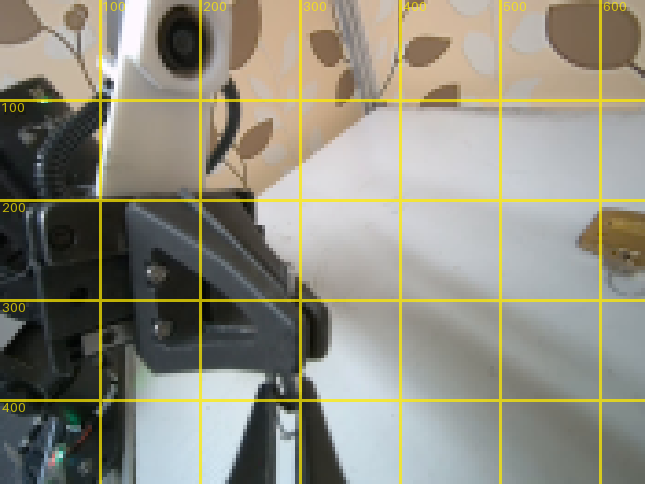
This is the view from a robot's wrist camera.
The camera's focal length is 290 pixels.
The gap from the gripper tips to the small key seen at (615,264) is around 32.1 centimeters.
